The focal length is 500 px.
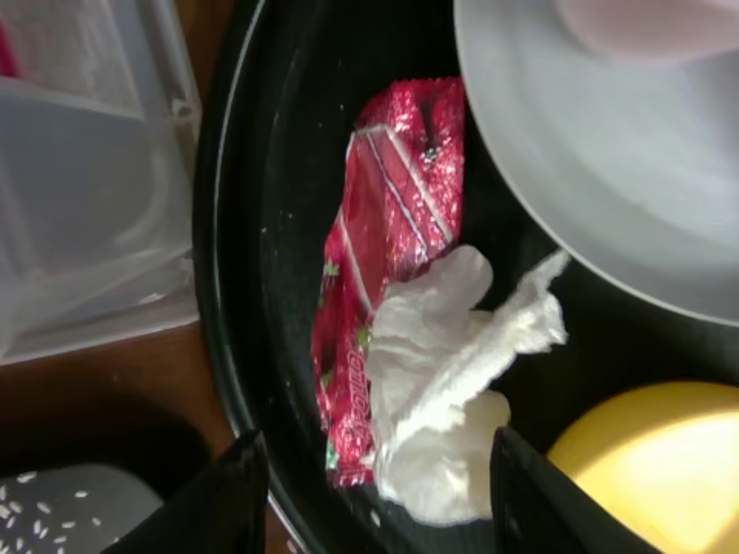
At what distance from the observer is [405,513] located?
7.56 inches

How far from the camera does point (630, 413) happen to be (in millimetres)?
155

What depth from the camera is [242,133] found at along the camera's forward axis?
16.3cm

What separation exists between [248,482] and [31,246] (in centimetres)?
16.7

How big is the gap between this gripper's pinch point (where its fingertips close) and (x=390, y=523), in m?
0.117

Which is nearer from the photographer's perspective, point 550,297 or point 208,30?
point 550,297

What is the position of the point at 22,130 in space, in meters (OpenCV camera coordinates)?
(-0.130, -0.055, 0.189)

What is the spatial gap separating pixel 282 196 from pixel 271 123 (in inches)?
0.96

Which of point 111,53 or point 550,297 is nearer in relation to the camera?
point 550,297

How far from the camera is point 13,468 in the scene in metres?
0.226

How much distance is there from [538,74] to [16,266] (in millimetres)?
206

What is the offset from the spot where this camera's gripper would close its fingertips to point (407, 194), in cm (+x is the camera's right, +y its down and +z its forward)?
(1.0, -6.0, 6.1)

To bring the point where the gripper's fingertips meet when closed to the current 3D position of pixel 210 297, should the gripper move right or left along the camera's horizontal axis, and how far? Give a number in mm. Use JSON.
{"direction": "left", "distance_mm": 55}

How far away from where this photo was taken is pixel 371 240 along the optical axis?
0.162 meters

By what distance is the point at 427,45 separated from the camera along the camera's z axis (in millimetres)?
158

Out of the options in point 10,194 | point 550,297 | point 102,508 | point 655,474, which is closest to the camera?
point 550,297

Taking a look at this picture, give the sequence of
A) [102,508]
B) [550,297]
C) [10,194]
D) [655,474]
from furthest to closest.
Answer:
1. [102,508]
2. [10,194]
3. [655,474]
4. [550,297]

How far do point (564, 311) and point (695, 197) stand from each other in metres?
0.053

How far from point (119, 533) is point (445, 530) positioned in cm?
14.1

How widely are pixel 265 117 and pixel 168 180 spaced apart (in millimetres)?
45

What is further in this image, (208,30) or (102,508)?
(102,508)

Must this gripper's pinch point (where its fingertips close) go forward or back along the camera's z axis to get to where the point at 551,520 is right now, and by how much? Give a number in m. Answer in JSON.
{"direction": "back", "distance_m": 0.033}

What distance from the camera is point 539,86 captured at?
0.151 metres

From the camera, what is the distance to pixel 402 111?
153 mm

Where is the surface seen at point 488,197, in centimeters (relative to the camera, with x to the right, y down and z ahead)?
(3.9, -2.6, 16.4)

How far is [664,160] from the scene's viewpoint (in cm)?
14.9

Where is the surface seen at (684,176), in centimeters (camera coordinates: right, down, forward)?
(9.6, -3.1, 14.9)
